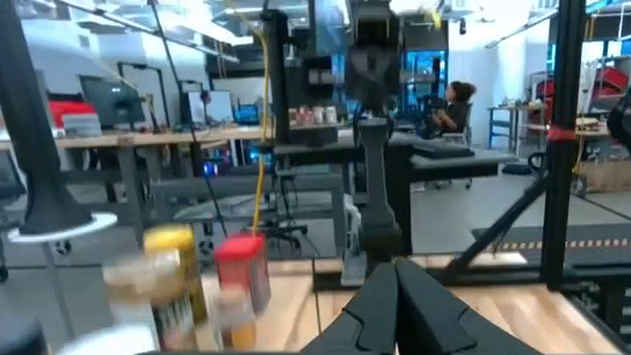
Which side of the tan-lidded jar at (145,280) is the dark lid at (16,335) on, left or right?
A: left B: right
A

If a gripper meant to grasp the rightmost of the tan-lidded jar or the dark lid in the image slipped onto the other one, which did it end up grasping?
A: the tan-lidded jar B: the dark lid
B

